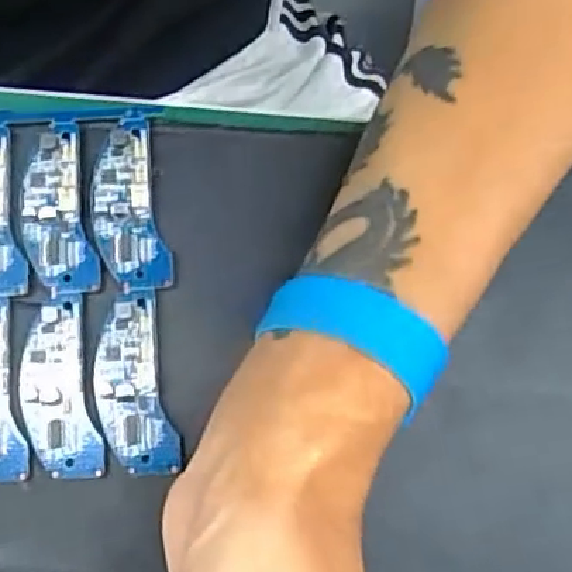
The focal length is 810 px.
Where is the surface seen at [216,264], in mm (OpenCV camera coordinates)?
(-26, -8, 301)

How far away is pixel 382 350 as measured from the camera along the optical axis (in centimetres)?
21.9

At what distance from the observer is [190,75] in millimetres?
490

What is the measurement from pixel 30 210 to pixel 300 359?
12.8cm

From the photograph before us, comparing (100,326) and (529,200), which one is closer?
(529,200)

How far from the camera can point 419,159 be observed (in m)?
0.251

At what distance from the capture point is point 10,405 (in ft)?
0.907

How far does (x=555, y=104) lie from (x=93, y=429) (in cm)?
18.4

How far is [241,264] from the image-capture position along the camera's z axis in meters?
0.303

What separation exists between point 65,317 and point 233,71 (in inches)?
10.34

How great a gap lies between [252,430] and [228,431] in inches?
0.41

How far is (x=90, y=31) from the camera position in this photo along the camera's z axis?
0.434 metres

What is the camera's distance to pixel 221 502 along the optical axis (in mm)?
198

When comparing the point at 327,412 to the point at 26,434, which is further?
the point at 26,434

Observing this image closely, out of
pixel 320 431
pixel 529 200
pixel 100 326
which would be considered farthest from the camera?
pixel 100 326

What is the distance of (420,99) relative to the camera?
0.264m

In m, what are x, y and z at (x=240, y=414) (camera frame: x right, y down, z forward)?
(-0.013, 0.035, 0.221)

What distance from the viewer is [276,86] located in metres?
0.502

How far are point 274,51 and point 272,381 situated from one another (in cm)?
33.9

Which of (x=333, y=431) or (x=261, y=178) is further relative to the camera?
(x=261, y=178)

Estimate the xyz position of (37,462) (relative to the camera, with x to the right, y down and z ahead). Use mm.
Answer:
(-86, 61, 274)

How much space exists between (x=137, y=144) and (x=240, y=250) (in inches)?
2.17

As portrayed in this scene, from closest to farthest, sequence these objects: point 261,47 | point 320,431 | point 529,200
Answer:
point 320,431 → point 529,200 → point 261,47
